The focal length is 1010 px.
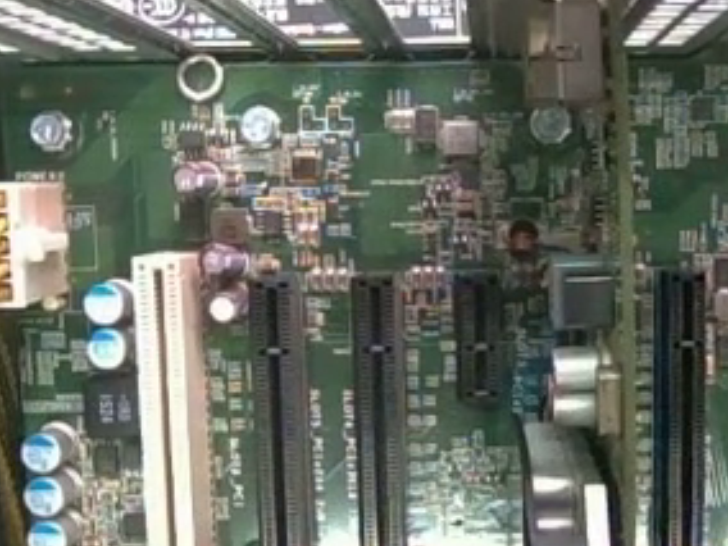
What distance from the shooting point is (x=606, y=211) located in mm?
202

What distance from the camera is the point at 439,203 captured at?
0.206 meters

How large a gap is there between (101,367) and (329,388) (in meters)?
0.045

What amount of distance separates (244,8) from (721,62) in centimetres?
9.6

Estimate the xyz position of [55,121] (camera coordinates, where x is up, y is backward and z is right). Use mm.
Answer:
(30, -213, -60)

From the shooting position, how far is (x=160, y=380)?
0.203 m

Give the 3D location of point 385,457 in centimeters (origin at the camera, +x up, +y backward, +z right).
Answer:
(-3.8, -21.0, 0.5)

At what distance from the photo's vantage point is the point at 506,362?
206 millimetres

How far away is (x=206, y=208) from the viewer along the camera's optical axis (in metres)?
0.212

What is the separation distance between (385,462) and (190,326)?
48 mm

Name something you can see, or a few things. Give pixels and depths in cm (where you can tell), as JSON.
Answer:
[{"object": "motherboard", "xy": [396, 190], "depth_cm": 20.7}, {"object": "gpu", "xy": [575, 521]}]

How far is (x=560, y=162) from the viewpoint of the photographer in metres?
0.202

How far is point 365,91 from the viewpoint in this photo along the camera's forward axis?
0.206 m

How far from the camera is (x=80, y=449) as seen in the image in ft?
0.716
